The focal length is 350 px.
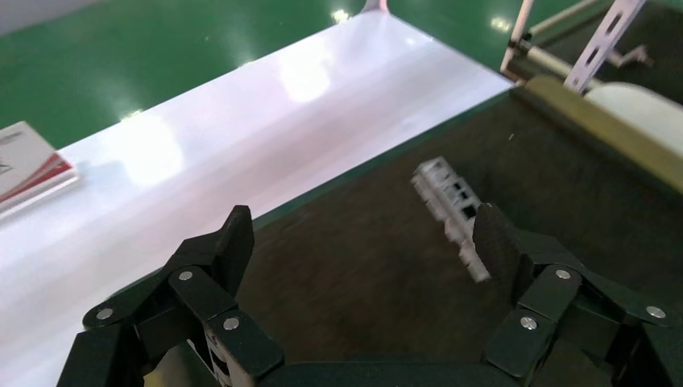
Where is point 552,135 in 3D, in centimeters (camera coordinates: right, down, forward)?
(24.7, -7.4, 40.8)

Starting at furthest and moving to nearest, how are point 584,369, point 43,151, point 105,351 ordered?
point 43,151 > point 584,369 > point 105,351

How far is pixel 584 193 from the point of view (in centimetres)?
36.1

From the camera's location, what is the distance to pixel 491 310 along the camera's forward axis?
0.301 m

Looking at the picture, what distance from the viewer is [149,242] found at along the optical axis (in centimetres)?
46.1

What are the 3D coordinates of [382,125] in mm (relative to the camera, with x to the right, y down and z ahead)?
(65, -118, 572)

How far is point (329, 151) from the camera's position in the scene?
541 mm

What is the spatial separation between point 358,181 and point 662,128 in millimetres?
422

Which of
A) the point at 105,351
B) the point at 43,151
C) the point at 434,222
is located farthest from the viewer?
the point at 43,151

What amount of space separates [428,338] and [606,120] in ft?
1.101

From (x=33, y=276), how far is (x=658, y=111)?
0.850m

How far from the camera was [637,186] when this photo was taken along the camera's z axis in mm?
360

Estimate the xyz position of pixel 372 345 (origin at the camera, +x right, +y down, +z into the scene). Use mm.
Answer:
(25, 121, 287)

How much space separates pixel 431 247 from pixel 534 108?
239mm

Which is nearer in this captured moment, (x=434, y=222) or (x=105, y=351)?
(x=105, y=351)

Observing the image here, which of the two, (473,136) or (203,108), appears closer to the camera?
(473,136)

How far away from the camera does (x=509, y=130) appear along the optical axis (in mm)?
418

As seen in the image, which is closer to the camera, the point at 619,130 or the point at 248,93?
the point at 619,130

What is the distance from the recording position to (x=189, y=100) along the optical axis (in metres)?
0.588

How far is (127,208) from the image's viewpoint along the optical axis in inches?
18.96

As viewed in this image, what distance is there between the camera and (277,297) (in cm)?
31.4

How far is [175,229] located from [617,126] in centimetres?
56.0

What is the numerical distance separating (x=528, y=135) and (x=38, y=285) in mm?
621
